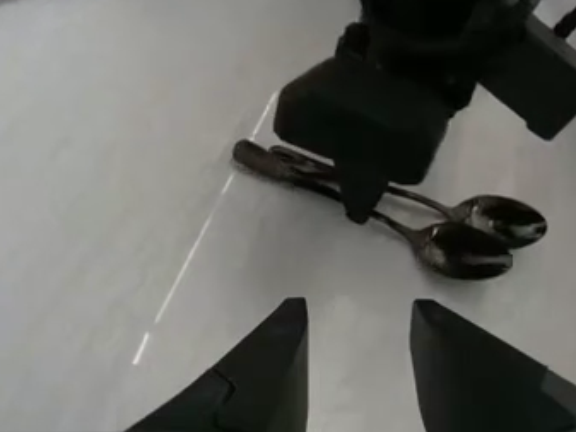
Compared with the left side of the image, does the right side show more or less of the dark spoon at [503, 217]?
more

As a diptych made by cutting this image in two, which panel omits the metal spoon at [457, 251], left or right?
left

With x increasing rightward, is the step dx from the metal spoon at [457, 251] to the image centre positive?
no

